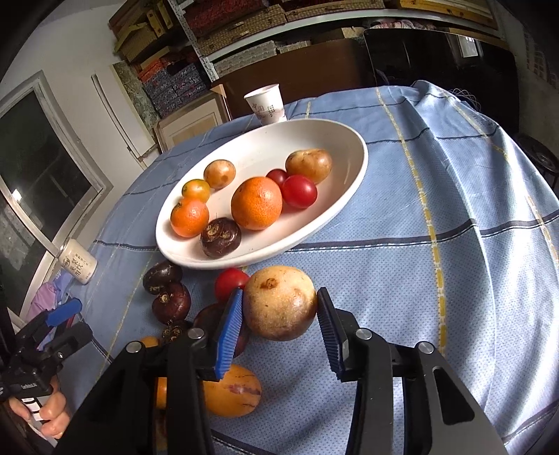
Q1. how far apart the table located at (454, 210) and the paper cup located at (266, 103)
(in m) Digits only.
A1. 0.360

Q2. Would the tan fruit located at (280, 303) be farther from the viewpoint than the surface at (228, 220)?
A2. Nope

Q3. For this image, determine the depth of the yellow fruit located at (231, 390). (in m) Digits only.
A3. 0.098

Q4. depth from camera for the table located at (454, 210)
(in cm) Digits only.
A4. 13.5

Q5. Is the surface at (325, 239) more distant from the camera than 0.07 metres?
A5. Yep

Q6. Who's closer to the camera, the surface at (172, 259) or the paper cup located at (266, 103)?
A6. surface at (172, 259)

